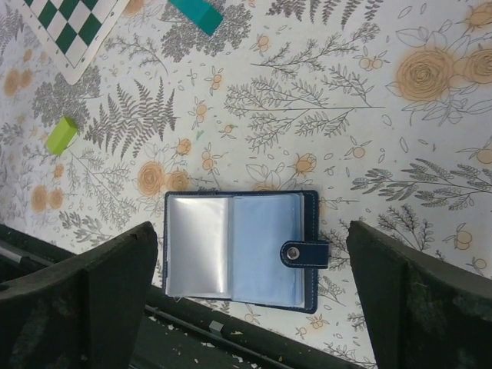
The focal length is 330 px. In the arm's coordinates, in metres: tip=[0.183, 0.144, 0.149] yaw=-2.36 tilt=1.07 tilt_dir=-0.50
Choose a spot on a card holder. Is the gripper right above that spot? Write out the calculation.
Card holder: pixel (199, 272)
Where the gripper would land: (335, 228)
Error right in the image: about -0.126 m
Error up in the image: about -0.041 m
Image right, in the arm's axes = (cos(yaw), sin(yaw)) = (cos(-2.36), sin(-2.36)) = (-0.710, -0.704)
Image up, in the arm's axes = (-sin(yaw), cos(yaw)) = (0.704, -0.710)
Move = error right * image right + error up * image up = -0.126 * (-0.710, -0.704) + (-0.041) * (0.704, -0.710) = (0.061, 0.118) m
New position = tip + move = (0.183, 0.144) + (0.061, 0.118) = (0.244, 0.262) m
Distance to move = sqrt(0.061^2 + 0.118^2) = 0.133 m
Lined up (within 0.02 m)? 0.133 >= 0.02, so no
